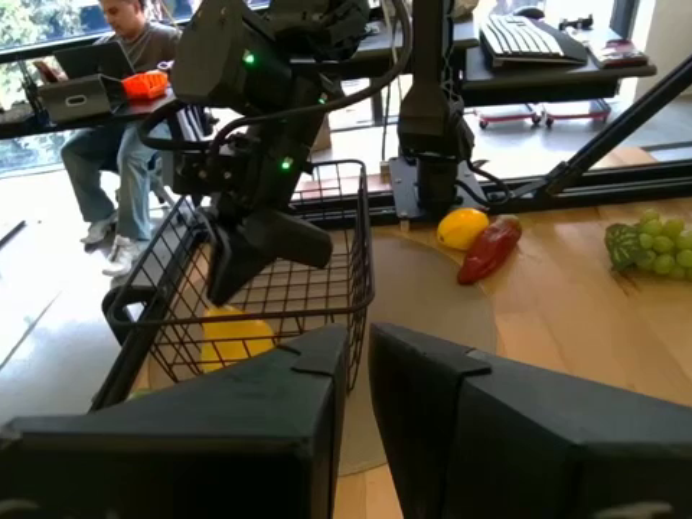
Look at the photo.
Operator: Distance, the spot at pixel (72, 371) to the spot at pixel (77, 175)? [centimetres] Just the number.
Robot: 120
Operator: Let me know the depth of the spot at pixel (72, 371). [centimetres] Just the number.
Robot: 168
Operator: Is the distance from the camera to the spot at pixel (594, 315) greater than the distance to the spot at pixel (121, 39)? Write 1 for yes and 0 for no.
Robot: 0
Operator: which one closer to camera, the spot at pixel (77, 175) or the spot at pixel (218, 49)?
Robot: spot at pixel (218, 49)
